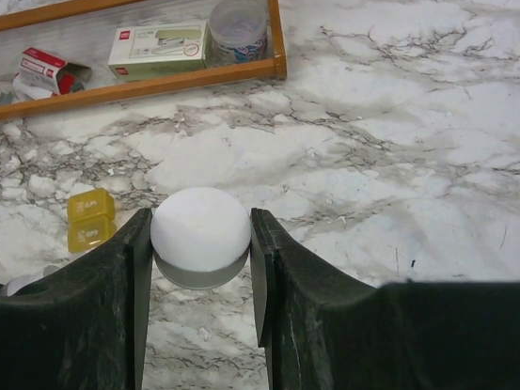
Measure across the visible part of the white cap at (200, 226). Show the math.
Real span ≈ 4.0 cm
Edges: (200, 187), (200, 288)
Span in the image = 288 - 187 = 101 px
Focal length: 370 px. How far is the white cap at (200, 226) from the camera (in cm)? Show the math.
Distance = focal length · real span / span in the image = 370 · 4.0 / 101 = 14.7 cm
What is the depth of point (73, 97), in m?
0.414
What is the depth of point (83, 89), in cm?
45.4
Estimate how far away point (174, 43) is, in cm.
40.4
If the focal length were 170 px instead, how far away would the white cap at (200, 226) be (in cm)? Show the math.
Distance = focal length · real span / span in the image = 170 · 4.0 / 101 = 6.7 cm
